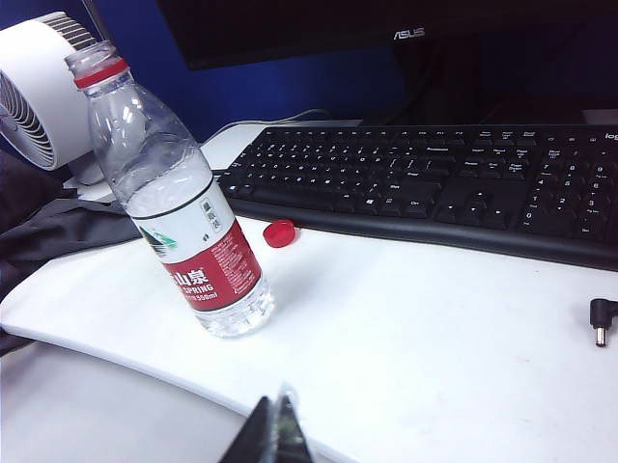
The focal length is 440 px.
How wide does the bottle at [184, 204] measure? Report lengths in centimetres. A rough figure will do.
roughly 6cm
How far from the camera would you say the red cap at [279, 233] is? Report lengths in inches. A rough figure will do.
It's about 18in away.
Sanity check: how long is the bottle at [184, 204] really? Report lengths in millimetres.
It comes to about 225mm.
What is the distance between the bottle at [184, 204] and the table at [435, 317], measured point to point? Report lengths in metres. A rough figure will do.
Estimated: 0.19m.
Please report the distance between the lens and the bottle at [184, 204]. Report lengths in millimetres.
Its depth is about 283mm.
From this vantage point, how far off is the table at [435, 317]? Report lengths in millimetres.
319mm from the camera.
